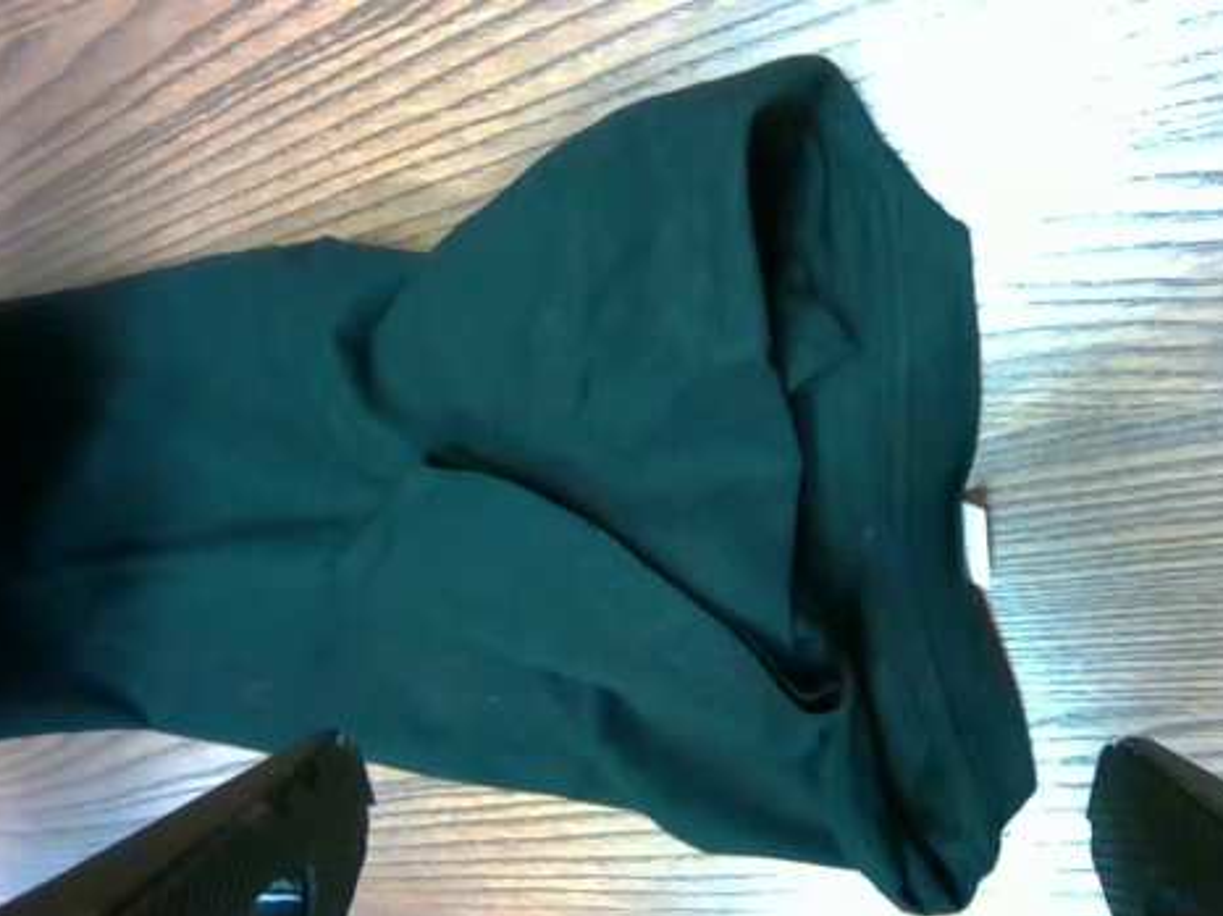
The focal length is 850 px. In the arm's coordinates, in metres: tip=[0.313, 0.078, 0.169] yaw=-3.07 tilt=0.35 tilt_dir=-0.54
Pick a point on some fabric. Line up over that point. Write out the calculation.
Fabric: at (486, 499)
Where the gripper would land: (896, 460)
Gap right in the picture ≈ -0.137 m
Gap up in the picture ≈ -0.021 m
Picture right, in the arm's axes = (cos(yaw), sin(yaw)) = (cos(-3.07), sin(-3.07)) = (-0.997, -0.072)
Picture up, in the arm's axes = (-sin(yaw), cos(yaw)) = (0.072, -0.997)
Move = gap right × picture right + gap up × picture up = -0.137 × (-0.997, -0.072) + (-0.021) × (0.072, -0.997) = (0.135, 0.031) m
New position = tip + move = (0.313, 0.078) + (0.135, 0.031) = (0.448, 0.109) m
Distance to move = √(0.135² + 0.031²) = 0.139 m
Lined up before the move (within 0.02 m)? 0.139 ≥ 0.02, so no
